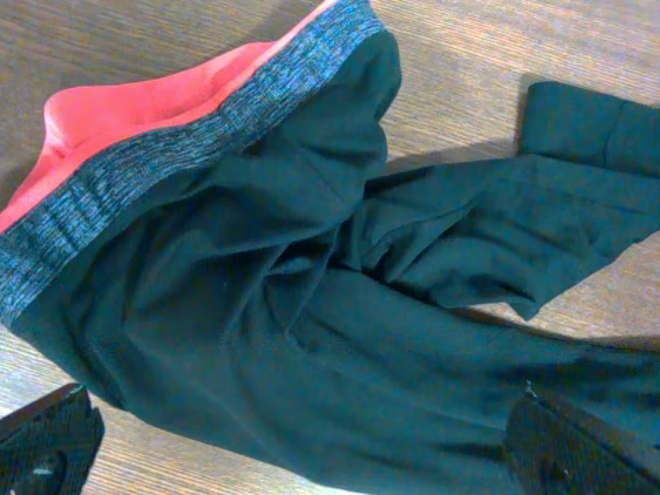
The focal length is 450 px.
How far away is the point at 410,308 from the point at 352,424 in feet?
0.255

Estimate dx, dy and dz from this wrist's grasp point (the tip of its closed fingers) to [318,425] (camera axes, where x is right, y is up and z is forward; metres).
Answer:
(-0.001, -0.069, 0.166)

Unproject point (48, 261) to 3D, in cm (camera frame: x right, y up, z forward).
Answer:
(-16.2, -0.8, 24.6)

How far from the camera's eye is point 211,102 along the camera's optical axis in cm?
28.1

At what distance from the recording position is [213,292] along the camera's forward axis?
23.8cm

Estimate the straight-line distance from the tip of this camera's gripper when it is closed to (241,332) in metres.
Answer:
0.149

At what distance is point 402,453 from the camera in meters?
0.274

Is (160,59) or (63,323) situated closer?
(63,323)

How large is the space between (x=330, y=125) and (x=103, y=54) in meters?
0.182

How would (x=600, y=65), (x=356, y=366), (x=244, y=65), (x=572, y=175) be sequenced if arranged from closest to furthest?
1. (x=356, y=366)
2. (x=244, y=65)
3. (x=572, y=175)
4. (x=600, y=65)

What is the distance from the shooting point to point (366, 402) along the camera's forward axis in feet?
0.891

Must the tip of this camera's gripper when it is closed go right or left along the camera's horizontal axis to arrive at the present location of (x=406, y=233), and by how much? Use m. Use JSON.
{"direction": "right", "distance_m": 0.055}

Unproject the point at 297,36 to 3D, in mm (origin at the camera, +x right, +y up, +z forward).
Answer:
(-20, 132, 276)

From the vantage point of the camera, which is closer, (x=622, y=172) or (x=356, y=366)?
(x=356, y=366)

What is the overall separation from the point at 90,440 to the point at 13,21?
342 mm

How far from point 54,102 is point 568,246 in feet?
1.153

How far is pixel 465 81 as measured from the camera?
0.338m

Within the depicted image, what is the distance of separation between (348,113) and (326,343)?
13.5 centimetres

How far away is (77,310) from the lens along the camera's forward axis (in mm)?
252

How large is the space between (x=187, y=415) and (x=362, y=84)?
0.737 ft

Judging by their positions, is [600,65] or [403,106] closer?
[403,106]

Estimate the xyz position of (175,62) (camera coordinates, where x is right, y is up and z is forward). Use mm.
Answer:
(-111, 133, 313)

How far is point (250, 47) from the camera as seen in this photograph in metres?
0.304

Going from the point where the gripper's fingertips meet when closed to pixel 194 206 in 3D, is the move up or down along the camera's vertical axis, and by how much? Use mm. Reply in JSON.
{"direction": "up", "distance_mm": 58}

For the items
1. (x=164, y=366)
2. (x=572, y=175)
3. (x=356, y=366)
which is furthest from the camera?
(x=572, y=175)

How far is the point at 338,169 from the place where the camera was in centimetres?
25.0

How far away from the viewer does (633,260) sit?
330 millimetres
